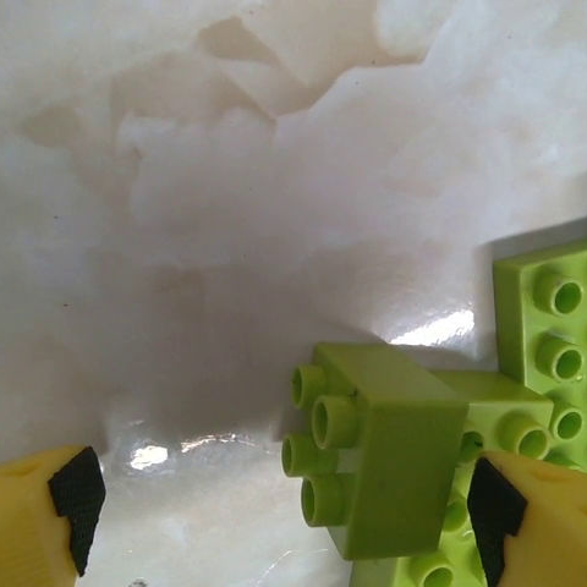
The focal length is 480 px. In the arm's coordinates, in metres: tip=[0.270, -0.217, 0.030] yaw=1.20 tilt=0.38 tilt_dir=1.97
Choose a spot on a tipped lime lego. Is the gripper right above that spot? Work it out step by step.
Tipped lime lego: pixel (387, 446)
Where the gripper would land: (270, 446)
Gap right in the picture ≈ 0.014 m
Gap up in the picture ≈ 0.010 m
Picture right, in the arm's axes = (cos(yaw), sin(yaw)) = (cos(1.20), sin(1.20)) = (0.362, 0.932)
Picture up, in the arm's axes = (-sin(yaw), cos(yaw)) = (-0.932, 0.362)
Move = gap right · picture right + gap up · picture up = 0.014 · (0.362, 0.932) + 0.010 · (-0.932, 0.362) = (-0.004, 0.017) m
Goal = tip + move = (0.270, -0.217) + (-0.004, 0.017) = (0.266, -0.200) m
Distance to move = √((-0.004)² + 0.017²) = 0.017 m
Lined up (within 0.02 m)? 0.017 < 0.02, so yes
